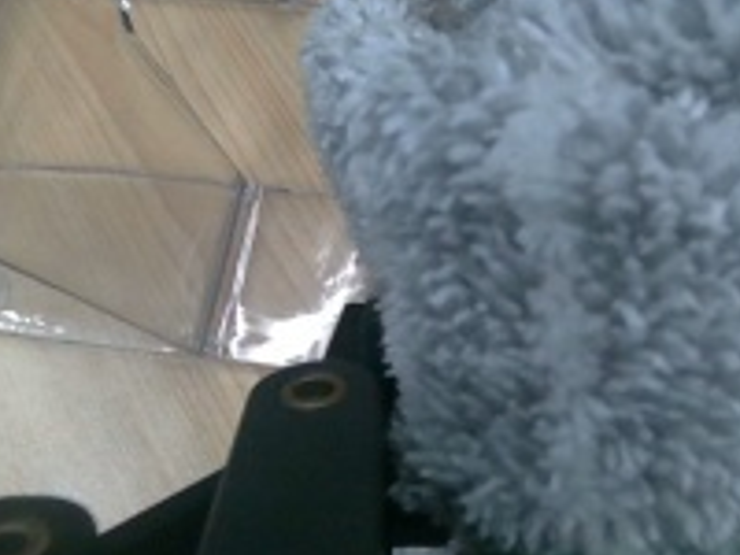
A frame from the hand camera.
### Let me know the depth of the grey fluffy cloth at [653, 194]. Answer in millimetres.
61

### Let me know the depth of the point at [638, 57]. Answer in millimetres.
62

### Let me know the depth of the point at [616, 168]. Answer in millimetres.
62

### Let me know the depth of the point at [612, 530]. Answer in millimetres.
71

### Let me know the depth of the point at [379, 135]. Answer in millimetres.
71

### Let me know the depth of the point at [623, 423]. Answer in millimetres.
68

